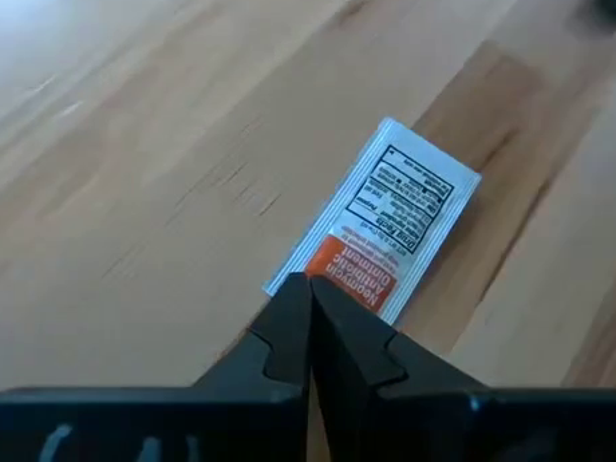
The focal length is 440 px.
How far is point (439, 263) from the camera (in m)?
0.095
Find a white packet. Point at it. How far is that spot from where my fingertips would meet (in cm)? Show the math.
Where the fingertips would meet: at (314, 300), depth ≈ 11.0 cm
White packet: at (370, 243), depth ≈ 9.6 cm
Ahead = object depth - fingertip depth = 9.6 - 11.0 = -1.4 cm
Right of the fingertips ≈ 1.1 cm
Down from the fingertips ≈ -1.5 cm
Straight-line distance = √(ahead² + right² + down²) = √((-1.4)² + 1.1² + (-1.5)²) = 2.3 cm
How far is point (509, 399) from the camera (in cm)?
3.5
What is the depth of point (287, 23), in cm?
10.7
